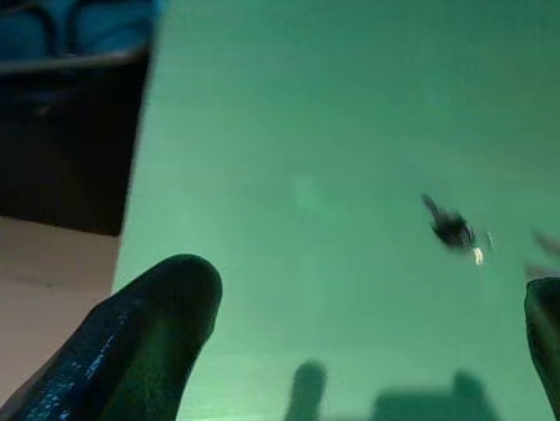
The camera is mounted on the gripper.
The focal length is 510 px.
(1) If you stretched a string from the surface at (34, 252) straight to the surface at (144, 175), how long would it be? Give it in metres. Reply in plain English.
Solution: Between the surface at (34, 252) and the surface at (144, 175), the distance is 0.706m.
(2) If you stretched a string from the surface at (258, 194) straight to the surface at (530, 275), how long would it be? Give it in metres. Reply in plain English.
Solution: Between the surface at (258, 194) and the surface at (530, 275), the distance is 0.163m.
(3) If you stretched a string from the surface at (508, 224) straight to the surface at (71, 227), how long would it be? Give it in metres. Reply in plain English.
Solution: Between the surface at (508, 224) and the surface at (71, 227), the distance is 0.836m.
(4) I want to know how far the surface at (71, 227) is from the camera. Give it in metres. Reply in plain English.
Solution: The estimated depth of the surface at (71, 227) from the camera is 0.944m.
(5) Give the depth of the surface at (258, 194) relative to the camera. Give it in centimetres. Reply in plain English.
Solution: The surface at (258, 194) has a depth from the camera of 30.9cm.
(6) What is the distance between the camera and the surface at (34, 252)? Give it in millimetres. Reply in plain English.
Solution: Seen from the camera, the surface at (34, 252) lies at a depth of 928mm.
